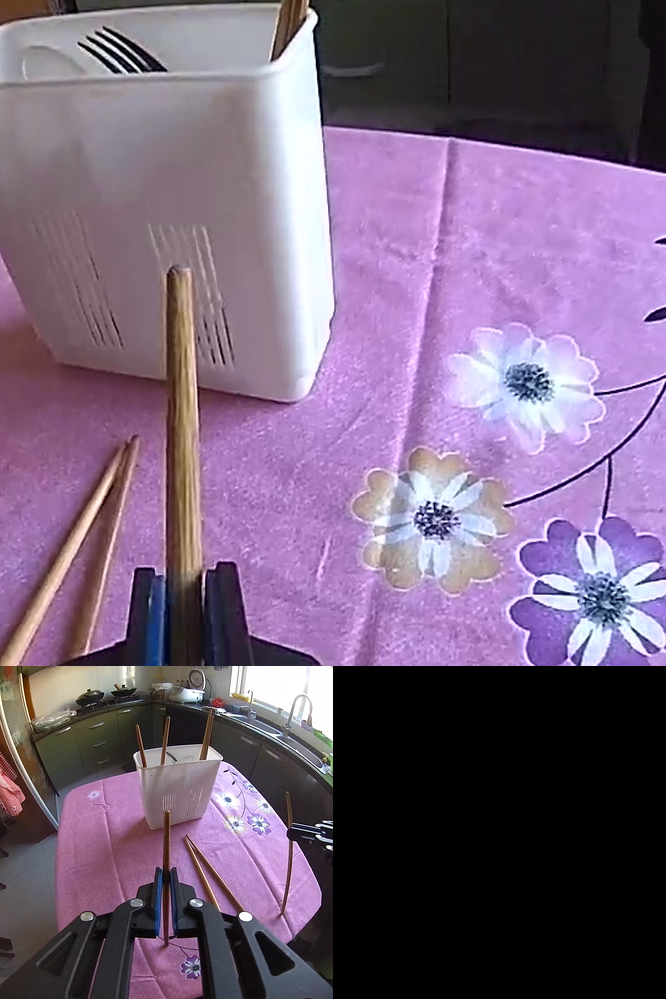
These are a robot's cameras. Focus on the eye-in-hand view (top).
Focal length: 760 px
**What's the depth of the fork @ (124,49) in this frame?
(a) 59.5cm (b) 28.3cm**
b

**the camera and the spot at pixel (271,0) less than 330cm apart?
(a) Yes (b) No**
a

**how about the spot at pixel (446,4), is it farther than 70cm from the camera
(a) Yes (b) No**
a

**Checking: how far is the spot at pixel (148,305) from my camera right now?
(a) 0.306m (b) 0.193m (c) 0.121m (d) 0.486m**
a

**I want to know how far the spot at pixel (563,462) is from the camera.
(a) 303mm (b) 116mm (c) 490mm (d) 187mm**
a

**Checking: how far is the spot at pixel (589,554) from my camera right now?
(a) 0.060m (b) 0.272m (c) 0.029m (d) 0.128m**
b

